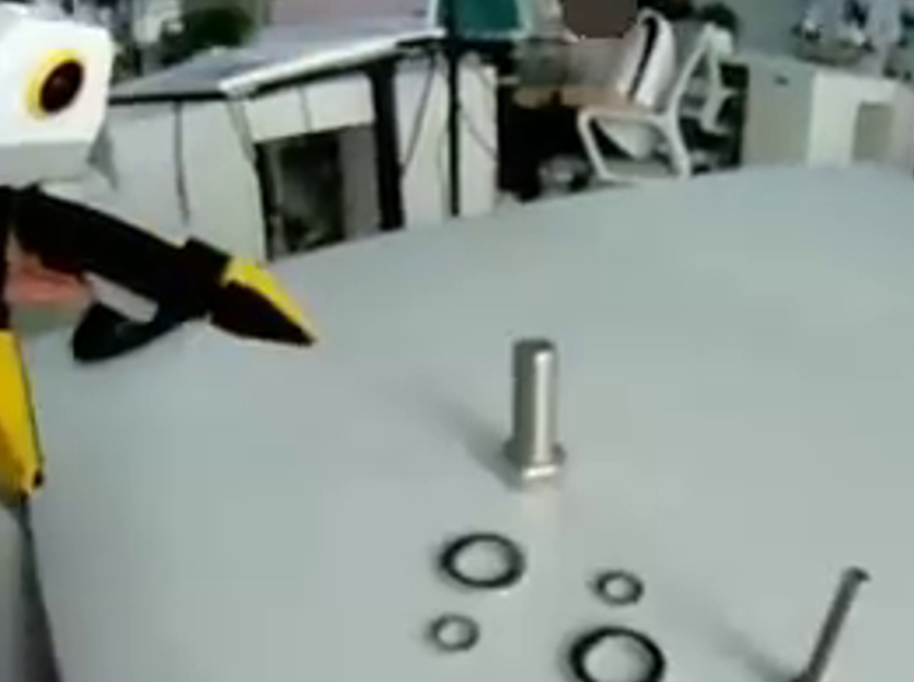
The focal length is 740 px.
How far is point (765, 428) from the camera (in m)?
0.378
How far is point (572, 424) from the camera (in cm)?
38.2
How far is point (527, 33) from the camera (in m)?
1.901
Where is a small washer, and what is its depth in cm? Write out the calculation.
Pixel: (621, 662)
Edge pixels: (569, 664), (667, 664)
Span in the image = 667 - 569 = 98 px
Real span ≈ 3.5 cm
Distance from the camera = focal length · real span / span in the image = 740 · 3.5 / 98 = 26.4 cm
